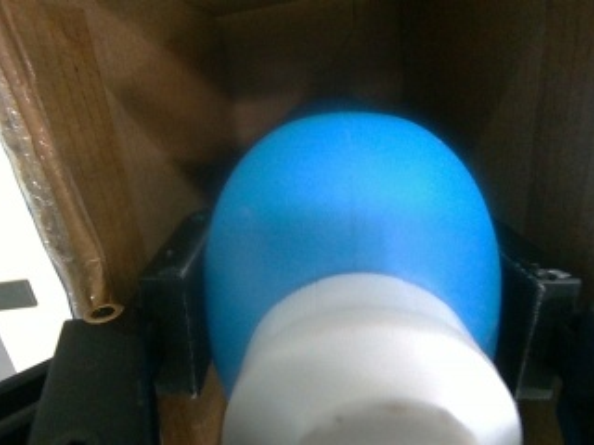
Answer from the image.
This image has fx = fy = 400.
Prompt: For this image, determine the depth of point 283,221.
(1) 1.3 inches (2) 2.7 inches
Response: (2) 2.7 inches

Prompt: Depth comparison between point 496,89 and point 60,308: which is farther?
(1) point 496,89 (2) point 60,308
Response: (2) point 60,308

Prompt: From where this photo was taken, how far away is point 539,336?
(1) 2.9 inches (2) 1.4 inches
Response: (1) 2.9 inches

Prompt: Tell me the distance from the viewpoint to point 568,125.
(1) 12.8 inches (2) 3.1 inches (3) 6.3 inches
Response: (2) 3.1 inches

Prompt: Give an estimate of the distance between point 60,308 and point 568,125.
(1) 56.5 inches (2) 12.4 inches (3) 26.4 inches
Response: (2) 12.4 inches

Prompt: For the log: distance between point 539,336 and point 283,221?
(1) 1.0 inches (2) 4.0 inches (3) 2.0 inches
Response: (3) 2.0 inches

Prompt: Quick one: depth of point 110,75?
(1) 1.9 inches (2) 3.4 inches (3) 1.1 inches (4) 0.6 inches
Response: (2) 3.4 inches

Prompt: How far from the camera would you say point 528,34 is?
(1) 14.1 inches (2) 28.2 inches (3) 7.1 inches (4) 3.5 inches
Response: (4) 3.5 inches

